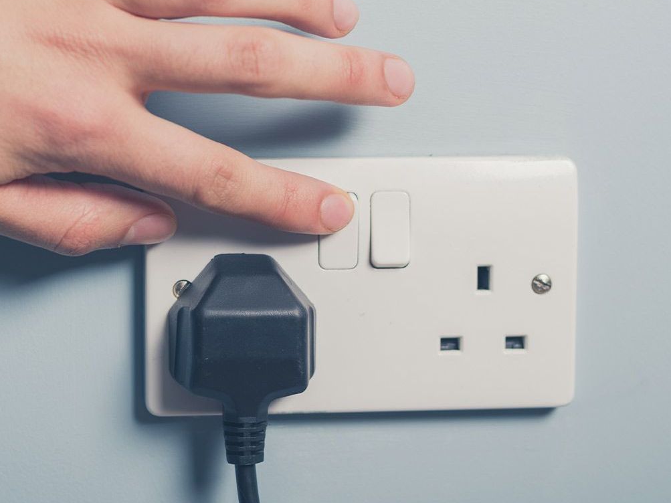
Please, the length of the white wall socket at x=406, y=285, in cm?
14.9
From the white wall socket at x=406, y=285, how far is the black plug at x=243, y=352, in cm?
6.6
What's the depth to the black plug at x=243, y=352, in cm?
31.9
